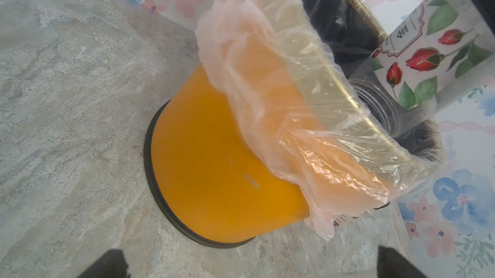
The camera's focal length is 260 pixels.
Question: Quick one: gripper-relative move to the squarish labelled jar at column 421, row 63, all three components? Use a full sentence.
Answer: For the tool tip to get to the squarish labelled jar at column 421, row 63, move it 4.1in to the right, 1.6in up and 3.7in forward.

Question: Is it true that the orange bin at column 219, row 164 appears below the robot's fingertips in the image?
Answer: No.

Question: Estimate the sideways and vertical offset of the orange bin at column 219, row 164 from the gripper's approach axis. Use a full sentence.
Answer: To center the orange bin at column 219, row 164 on the tool axis, the gripper moves 1.2in to the left and 2.6in down.

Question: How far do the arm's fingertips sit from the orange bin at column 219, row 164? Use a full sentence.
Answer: The orange bin at column 219, row 164 lies roughly 6.0in from the fingertips.

